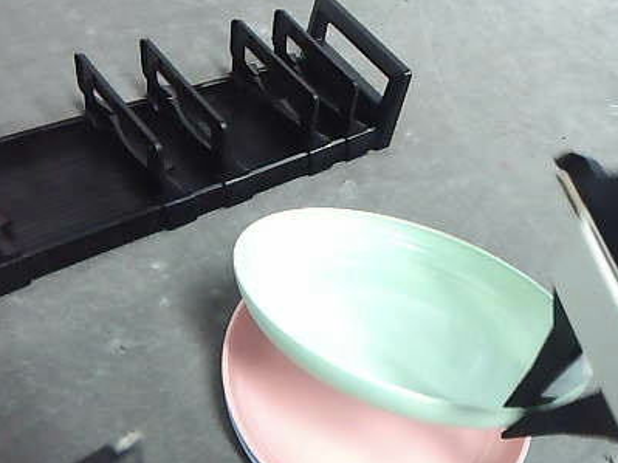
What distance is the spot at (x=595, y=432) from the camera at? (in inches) 10.4 inches.
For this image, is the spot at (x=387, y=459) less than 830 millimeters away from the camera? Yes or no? Yes.
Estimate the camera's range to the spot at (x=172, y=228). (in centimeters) 52.6 centimeters.
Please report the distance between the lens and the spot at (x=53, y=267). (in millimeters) 483 millimeters.
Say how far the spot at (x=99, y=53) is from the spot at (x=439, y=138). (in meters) 0.305 meters.
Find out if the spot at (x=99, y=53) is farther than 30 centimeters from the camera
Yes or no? Yes.
